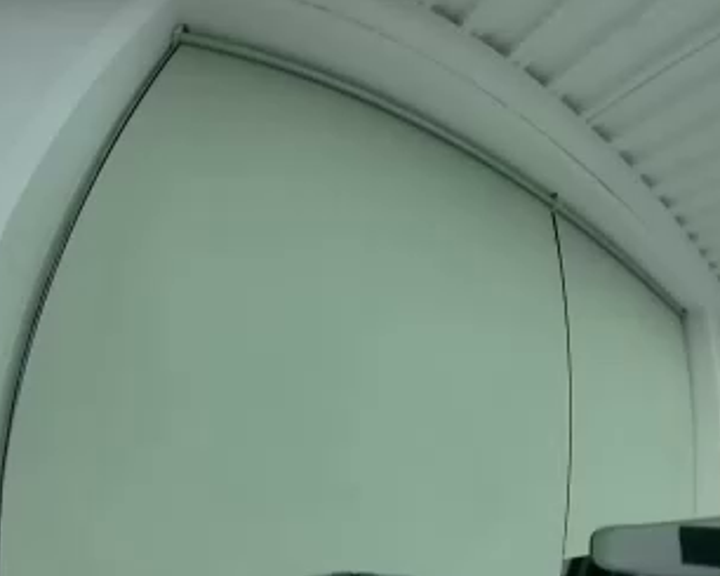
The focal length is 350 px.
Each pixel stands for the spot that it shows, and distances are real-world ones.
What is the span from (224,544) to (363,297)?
675 mm

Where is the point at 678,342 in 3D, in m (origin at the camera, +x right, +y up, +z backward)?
(2.118, -0.204, -1.927)

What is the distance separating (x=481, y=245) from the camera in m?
1.26

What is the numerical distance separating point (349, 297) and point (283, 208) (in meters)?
0.30

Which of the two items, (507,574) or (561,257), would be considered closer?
(507,574)

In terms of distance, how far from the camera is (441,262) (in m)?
1.13

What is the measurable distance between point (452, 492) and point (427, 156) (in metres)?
1.14

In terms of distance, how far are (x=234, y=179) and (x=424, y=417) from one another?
31.42 inches

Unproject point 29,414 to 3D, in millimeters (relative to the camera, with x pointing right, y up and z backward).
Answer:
(-646, -194, -511)

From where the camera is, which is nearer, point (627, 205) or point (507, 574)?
point (507, 574)

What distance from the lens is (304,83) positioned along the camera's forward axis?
124.9 cm

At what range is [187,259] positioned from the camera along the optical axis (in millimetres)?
793

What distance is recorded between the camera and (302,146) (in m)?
1.10

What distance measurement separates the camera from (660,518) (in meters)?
1.17

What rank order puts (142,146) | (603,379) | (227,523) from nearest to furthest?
(227,523)
(142,146)
(603,379)

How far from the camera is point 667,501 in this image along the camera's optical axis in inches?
48.91

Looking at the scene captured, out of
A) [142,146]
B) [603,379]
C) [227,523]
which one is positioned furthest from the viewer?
[603,379]

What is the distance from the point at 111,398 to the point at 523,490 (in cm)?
112.3

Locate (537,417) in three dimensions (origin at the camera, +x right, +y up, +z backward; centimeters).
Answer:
(59.3, -39.5, -104.4)

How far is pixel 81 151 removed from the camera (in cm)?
70.7

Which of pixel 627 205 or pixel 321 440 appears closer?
pixel 321 440

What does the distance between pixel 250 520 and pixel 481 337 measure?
0.83m

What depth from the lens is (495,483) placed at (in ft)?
2.85
